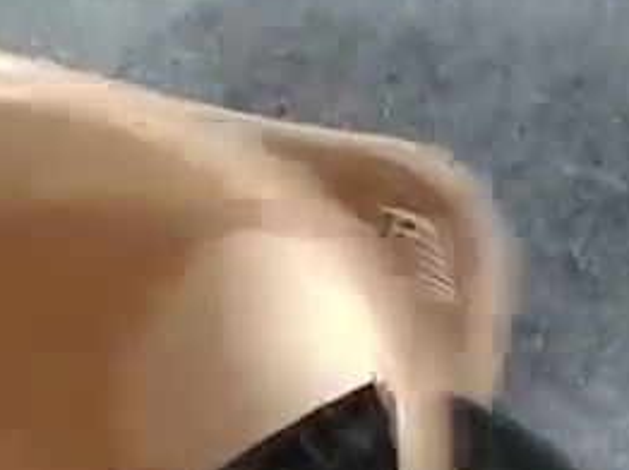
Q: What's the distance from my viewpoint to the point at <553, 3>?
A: Approximately 305 millimetres.
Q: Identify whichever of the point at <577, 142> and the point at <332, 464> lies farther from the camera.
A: Farther: the point at <577, 142>
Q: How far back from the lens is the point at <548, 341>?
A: The camera is 290 millimetres from the point at <548, 341>.
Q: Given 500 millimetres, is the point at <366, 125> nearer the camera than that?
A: Yep
